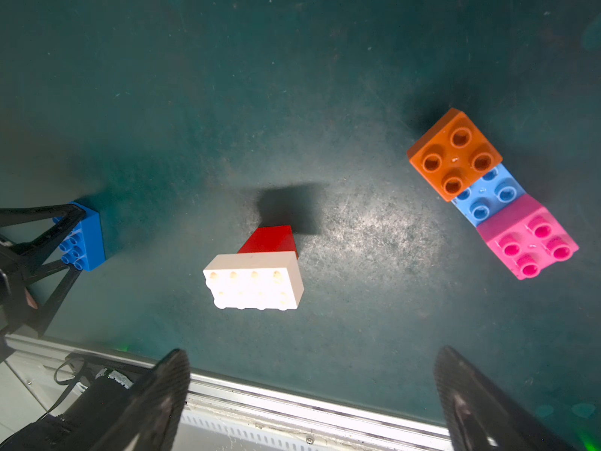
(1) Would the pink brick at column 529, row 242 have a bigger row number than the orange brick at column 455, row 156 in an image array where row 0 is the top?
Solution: Yes
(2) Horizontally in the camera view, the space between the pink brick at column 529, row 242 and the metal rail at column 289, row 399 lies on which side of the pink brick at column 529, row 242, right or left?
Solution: Left
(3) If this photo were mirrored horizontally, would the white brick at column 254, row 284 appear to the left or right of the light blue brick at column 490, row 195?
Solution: Right
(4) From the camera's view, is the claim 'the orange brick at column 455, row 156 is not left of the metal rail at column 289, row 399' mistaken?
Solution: No
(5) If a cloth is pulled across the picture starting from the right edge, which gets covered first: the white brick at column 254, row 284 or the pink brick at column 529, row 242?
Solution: The pink brick
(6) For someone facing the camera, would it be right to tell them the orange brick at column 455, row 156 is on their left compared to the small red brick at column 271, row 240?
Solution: Yes
